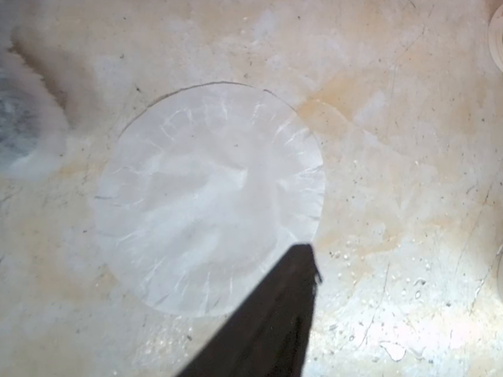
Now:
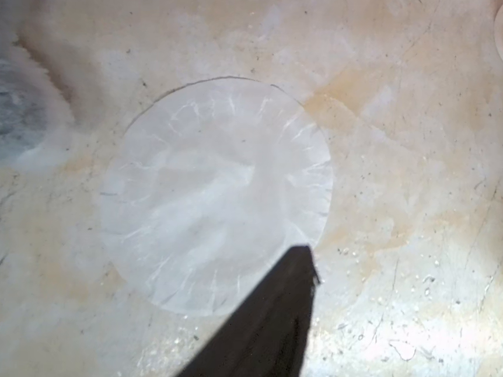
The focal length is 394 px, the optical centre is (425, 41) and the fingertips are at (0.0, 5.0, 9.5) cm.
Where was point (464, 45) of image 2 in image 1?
[458, 50]
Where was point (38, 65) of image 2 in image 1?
[33, 71]
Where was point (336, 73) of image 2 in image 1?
[329, 78]
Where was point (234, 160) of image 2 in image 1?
[227, 164]
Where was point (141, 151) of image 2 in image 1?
[135, 155]
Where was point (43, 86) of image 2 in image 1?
[37, 92]
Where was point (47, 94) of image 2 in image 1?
[41, 101]
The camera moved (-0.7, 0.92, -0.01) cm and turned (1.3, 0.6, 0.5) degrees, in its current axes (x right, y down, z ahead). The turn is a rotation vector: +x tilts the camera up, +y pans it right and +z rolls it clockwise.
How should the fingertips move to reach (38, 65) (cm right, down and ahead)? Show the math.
In image 1: (33, 71)
Lens distortion: small
Without the rotation = (33, 71) rotated by (-1.3, -0.6, -0.5) degrees = (24, 84)
Shift in y = 84 - 65 = 19 px
Pixels from centre = 84 - 41 = 43 px
Depth = (focal length * move down - pixels from centre * move ahead) / shift = (394 * 0.92 - 43 * (-0.01)) / 19 = (362.48 - (-0.43)) / 19 = 362.91 / 19 = 19.1 cm
Right of the camera = (x - centre x) * depth / focal length = (38 - 425) * 19.1 / 394 = -18.8 cm
Down from the camera = (y - centre y) * depth / focal length = (65 - 41) * 19.1 / 394 = 1.2 cm
From the fingertips = (right, down, depth) - fingertips = (-18.8, 1.2, 19.1) - (0.0, 5.0, 9.5) = (-18.8, -3.8, 9.6) cm
Between the fingers? no
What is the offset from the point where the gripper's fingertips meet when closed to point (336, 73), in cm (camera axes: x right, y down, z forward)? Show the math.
In image 1: (329, 78)
Lens distortion: small
Without the rotation = (329, 78) rotated by (-1.3, -0.6, -0.5) degrees = (325, 88)
Shift in y = 88 - 73 = 15 px
Pixels from centre = 88 - 41 = 47 px
Depth = (focal length * move down - pixels from centre * move ahead) / shift = (394 * 0.92 - 47 * (-0.01)) / 15 = (362.48 - (-0.47)) / 15 = 362.95 / 15 = 24.2 cm
Right of the camera ≈ -5.4 cm
Down from the camera ≈ 1.8 cm
From the fingertips = (right, down, depth) - fingertips = (-5.4, 1.8, 24.2) - (0.0, 5.0, 9.5) = (-5.4, -3.2, 14.7) cm
Between the fingers? no
